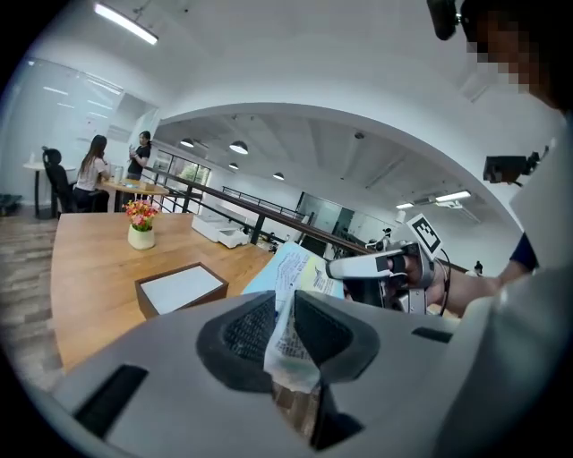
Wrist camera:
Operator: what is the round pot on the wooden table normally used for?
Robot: it's normally used for holding flowers or a small plant.
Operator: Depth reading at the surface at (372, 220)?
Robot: 18.5 feet
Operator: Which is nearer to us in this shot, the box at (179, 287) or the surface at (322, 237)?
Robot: the box at (179, 287)
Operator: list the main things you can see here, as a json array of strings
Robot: ["wooden table", "flowers in a pot", "shallow tray", "gripper jaws", "office chair", "railing", "ceiling lights", "people"]
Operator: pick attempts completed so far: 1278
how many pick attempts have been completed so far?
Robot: 1278 pick attempts
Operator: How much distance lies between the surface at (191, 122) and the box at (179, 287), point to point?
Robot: 18.6 feet
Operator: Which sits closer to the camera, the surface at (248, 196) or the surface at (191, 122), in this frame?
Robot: the surface at (191, 122)
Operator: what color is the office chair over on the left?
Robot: black
